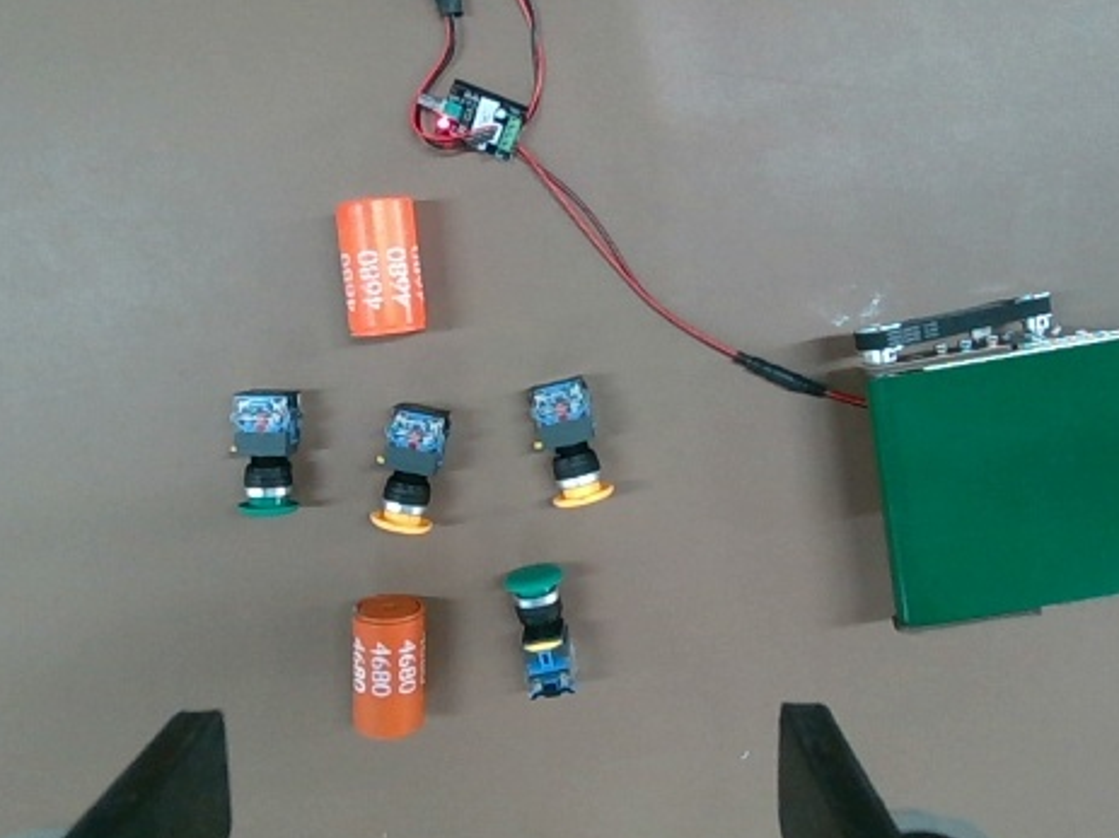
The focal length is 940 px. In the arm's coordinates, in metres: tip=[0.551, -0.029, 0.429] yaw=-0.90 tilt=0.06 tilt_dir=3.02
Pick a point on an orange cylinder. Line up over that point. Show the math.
Orange cylinder: pixel (380, 254)
Going straight down, the gripper lands at: (579, 390)
Gap right in the image ≈ -0.115 m
Gap up in the image ≈ 0.085 m
Image right, in the arm's axes = (cos(yaw), sin(yaw)) = (cos(-0.90), sin(-0.90)) = (0.622, -0.783)
Image up, in the arm's axes = (-sin(yaw), cos(yaw)) = (0.783, 0.622)
Move = gap right × image right + gap up × image up = -0.115 × (0.622, -0.783) + 0.085 × (0.783, 0.622) = (-0.005, 0.143) m
New position = tip + move = (0.551, -0.029) + (-0.005, 0.143) = (0.546, 0.114) m
Distance to move = √((-0.005)² + 0.143²) = 0.143 m
Lined up to begin with (within 0.02 m)? 0.143 ≥ 0.02, so no
